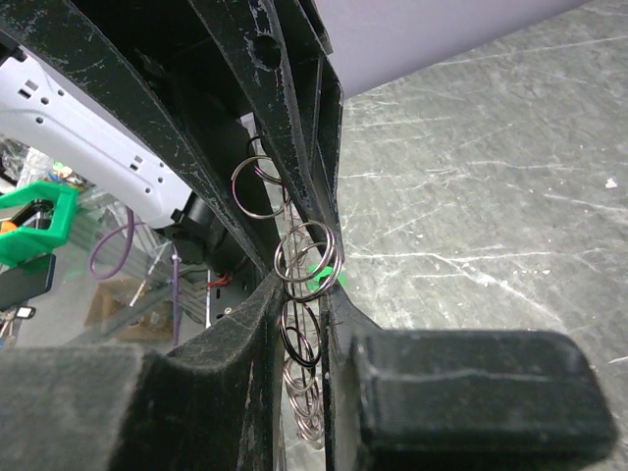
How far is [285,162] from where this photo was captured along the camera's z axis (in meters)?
0.126

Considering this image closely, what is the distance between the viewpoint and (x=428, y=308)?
17.23 inches

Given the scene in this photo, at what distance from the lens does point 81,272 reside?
0.684 meters

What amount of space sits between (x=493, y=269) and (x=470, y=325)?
0.071 meters

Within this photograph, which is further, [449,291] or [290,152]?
[449,291]

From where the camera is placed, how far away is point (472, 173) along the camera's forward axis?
0.511 m

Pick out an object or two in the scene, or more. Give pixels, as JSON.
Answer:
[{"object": "green tag", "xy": [315, 282]}]

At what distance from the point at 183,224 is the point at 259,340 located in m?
0.373

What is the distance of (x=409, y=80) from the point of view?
2.119 ft

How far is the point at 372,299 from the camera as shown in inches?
18.37

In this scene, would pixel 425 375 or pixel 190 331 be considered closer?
pixel 425 375

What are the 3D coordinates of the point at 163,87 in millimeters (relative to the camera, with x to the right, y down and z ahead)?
(-50, -46, 121)

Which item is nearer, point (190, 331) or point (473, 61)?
point (190, 331)

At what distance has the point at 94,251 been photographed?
674 mm

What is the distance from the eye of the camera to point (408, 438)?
0.029 m

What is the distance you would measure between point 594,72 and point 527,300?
35.7 cm

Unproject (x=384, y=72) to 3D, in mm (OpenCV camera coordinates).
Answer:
(112, -285, 682)
